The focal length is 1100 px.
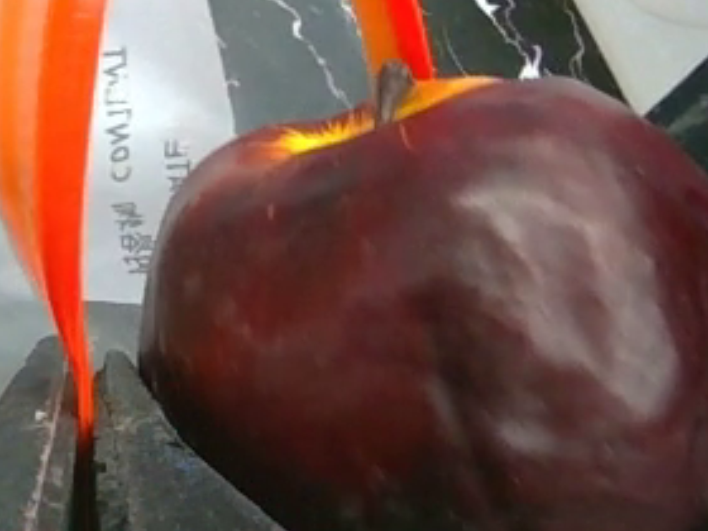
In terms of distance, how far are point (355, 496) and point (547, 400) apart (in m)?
0.02

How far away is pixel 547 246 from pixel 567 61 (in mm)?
429

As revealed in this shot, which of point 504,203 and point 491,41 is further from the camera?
point 491,41

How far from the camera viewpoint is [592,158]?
0.380 feet

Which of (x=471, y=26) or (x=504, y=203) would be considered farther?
(x=471, y=26)

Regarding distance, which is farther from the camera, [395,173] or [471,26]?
[471,26]

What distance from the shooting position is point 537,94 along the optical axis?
12.1 cm

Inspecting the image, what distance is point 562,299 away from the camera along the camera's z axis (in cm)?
10.9

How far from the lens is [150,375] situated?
0.428 feet

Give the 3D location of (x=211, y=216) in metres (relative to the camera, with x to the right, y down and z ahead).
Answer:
(-0.016, -0.006, 0.125)

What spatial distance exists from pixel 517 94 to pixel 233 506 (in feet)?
0.18

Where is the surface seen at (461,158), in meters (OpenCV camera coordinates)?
(0.010, -0.011, 0.113)

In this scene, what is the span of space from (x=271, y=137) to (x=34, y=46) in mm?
37

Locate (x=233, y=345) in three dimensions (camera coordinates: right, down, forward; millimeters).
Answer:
(-13, 9, 118)

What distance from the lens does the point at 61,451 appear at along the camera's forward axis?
103mm

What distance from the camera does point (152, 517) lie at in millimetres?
86

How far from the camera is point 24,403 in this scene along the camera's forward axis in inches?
4.49

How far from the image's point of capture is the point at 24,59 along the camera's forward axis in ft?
0.33

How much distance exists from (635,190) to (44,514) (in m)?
0.07

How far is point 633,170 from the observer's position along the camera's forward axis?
0.386 feet
